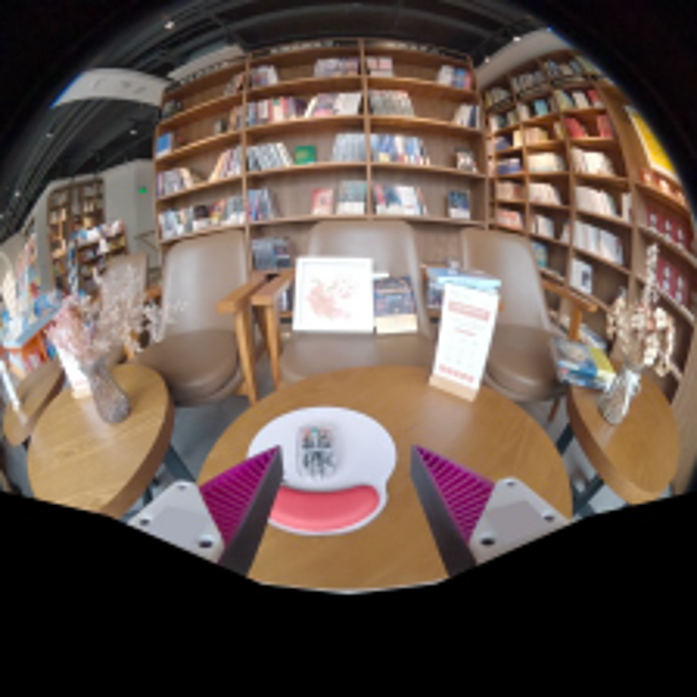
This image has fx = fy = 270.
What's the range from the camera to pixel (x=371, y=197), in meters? ~1.712 meters.
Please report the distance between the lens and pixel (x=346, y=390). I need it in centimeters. ~56.0 centimeters.
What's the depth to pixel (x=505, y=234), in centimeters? ~103.6 centimeters.
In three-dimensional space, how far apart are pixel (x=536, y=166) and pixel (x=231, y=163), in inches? ~114.2 inches.
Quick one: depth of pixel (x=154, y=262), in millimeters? ~4355 millimeters.
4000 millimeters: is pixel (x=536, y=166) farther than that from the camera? No.
